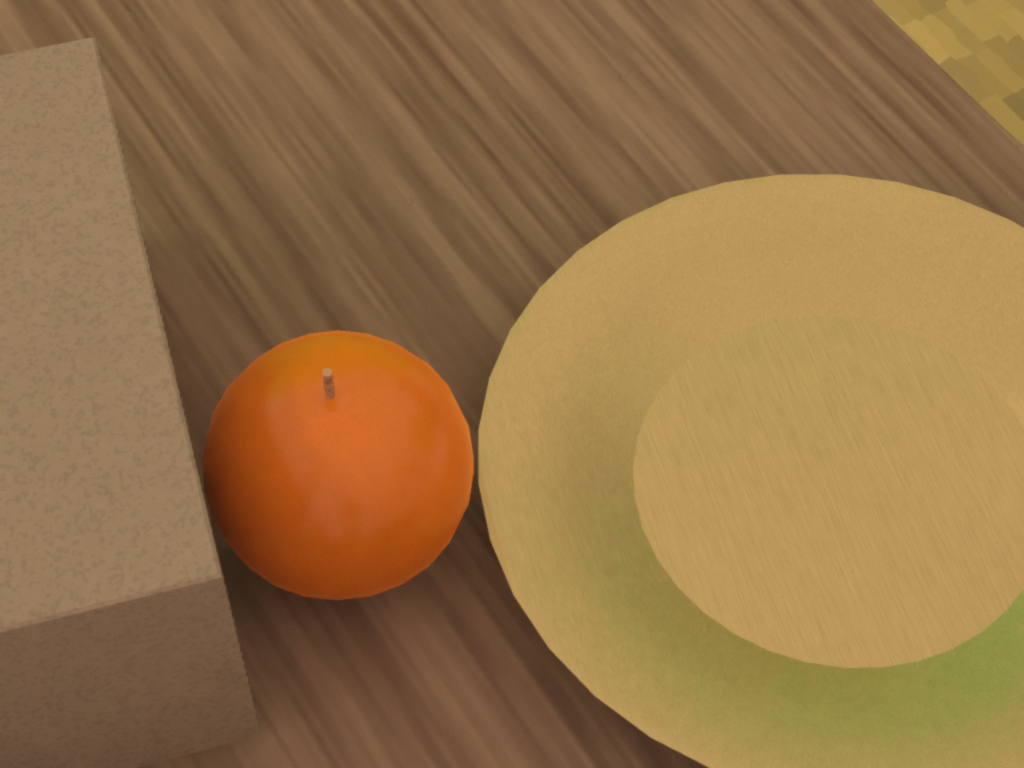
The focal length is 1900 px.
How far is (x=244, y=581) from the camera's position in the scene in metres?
0.513

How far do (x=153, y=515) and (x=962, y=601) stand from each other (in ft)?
0.714

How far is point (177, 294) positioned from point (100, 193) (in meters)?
0.092

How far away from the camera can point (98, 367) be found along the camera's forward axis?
1.469 feet

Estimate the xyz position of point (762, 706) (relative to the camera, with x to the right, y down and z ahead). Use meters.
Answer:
(0.063, 0.081, 0.481)

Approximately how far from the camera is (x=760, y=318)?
1.831ft

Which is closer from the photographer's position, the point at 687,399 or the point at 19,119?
the point at 19,119

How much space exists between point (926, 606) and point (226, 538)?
185 mm

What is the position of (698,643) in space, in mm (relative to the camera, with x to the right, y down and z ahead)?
(48, 67, 494)

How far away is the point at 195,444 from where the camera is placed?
1.763 ft

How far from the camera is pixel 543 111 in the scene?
2.000ft

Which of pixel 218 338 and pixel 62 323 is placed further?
pixel 218 338

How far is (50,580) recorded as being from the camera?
416mm

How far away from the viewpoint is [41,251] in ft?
1.533

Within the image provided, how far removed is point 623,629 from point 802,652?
48mm

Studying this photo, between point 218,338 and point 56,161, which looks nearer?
point 56,161

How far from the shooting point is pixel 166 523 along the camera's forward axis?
424 mm

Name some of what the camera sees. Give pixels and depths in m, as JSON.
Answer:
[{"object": "plate", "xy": [777, 474], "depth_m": 0.528}]
